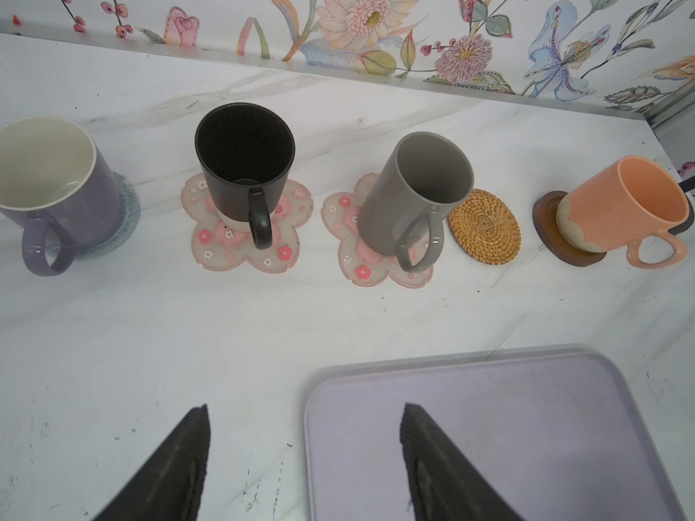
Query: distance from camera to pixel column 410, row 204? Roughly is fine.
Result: roughly 29 cm
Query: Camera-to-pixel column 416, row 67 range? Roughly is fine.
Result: roughly 54 cm
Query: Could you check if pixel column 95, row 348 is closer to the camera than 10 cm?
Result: no
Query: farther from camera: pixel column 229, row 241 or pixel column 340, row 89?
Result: pixel column 340, row 89
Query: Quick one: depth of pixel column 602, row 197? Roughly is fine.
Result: roughly 41 cm
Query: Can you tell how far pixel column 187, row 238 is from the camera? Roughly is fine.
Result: roughly 32 cm
